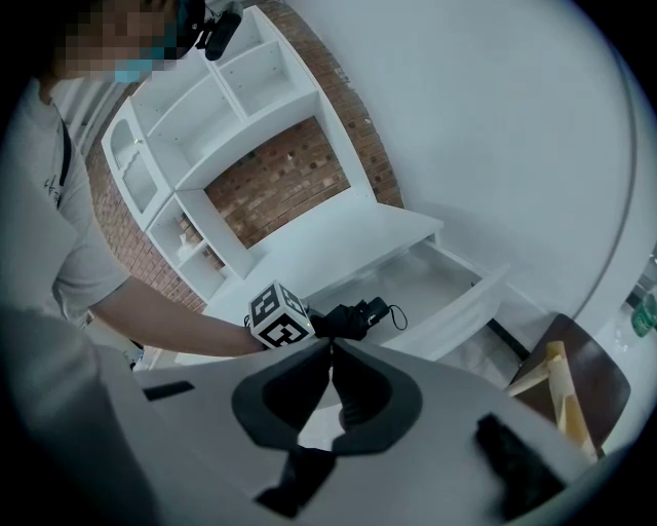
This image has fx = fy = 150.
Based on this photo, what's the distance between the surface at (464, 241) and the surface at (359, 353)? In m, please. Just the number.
0.813

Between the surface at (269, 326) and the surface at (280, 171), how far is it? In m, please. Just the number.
0.848

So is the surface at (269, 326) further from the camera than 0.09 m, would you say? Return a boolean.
true

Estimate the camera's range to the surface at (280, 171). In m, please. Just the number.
0.763

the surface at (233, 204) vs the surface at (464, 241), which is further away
surface at (233, 204)

